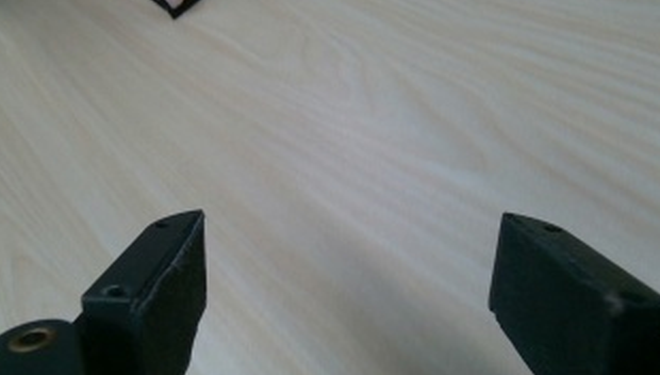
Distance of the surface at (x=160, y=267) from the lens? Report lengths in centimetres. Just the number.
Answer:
7.5
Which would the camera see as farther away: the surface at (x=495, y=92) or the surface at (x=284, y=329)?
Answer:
surface at (x=495, y=92)
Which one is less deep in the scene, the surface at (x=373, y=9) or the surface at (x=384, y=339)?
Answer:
surface at (x=384, y=339)
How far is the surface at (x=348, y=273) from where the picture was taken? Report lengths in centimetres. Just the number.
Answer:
17.5
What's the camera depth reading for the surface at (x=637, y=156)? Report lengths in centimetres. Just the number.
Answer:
17.4
